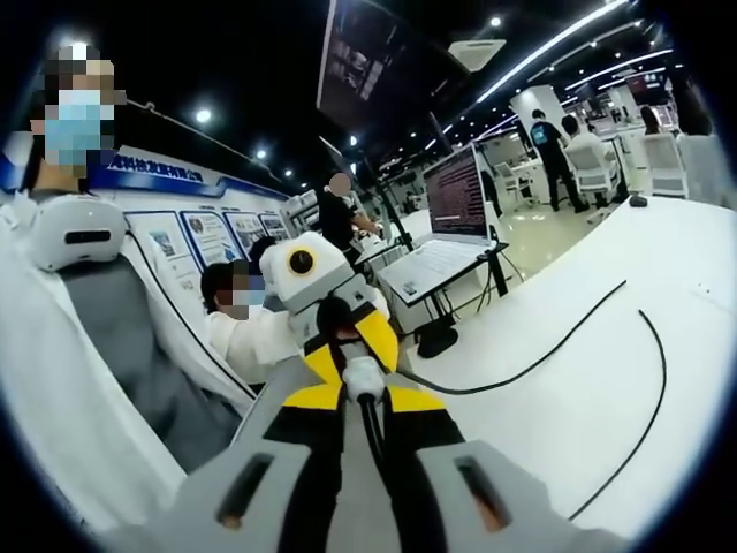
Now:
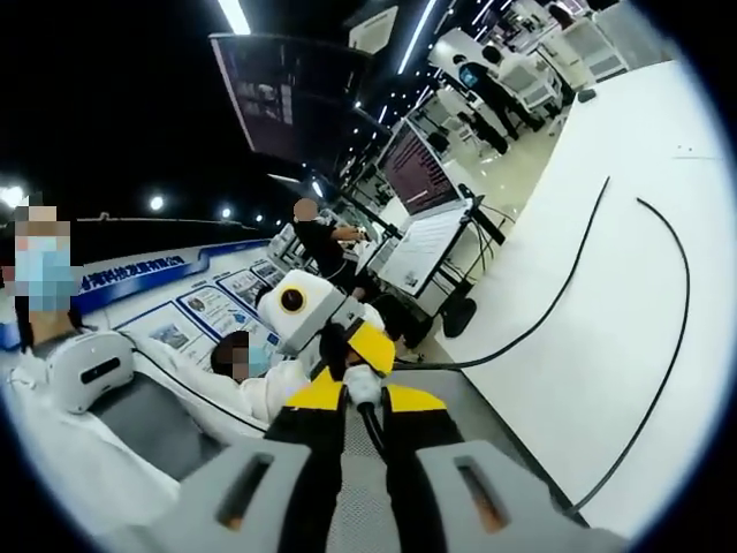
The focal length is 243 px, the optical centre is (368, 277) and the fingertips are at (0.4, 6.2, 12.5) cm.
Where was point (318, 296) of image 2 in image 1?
[327, 266]
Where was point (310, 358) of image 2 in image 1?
[304, 326]
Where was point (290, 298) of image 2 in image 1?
[300, 260]
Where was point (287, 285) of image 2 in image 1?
[301, 245]
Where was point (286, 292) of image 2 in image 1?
[298, 251]
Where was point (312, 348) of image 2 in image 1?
[308, 316]
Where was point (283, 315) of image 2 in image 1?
[288, 273]
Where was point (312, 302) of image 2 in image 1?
[320, 270]
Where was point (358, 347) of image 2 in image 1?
[366, 334]
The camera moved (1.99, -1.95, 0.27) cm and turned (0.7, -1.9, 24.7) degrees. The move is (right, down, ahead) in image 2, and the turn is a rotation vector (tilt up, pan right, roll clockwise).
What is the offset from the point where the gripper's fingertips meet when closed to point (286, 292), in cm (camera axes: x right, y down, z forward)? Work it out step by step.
In image 1: (298, 251)
Lens distortion: too large to triangulate
Depth by eye ≈ 23.1 cm
Right of the camera ≈ -8.1 cm
Down from the camera ≈ 1.4 cm
Offset = (right, down, depth) − fingertips = (-8.1, 1.4, 23.1) − (0.4, 6.2, 12.5) = (-8.5, -4.8, 10.6) cm
Between the fingers? no
